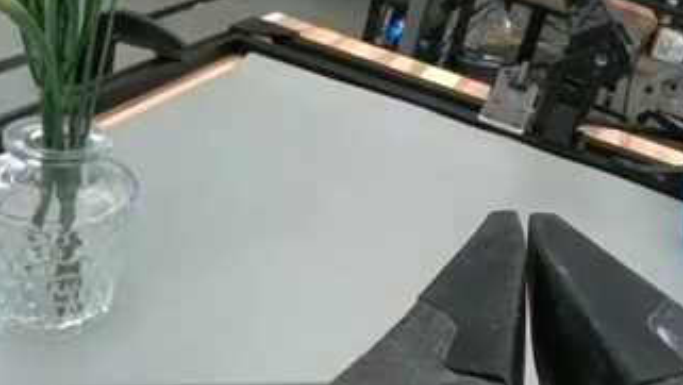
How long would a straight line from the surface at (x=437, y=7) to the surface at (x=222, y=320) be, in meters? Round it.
They're about 1.94 m apart.
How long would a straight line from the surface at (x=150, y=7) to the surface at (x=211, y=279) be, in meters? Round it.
They're about 3.19 m apart.
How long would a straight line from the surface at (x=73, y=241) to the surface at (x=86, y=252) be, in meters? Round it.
They're about 0.01 m apart.
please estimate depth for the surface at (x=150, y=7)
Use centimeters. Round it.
The depth is 338 cm.
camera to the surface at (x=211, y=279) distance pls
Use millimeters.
439 mm or so.
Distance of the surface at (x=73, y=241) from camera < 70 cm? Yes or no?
Yes.
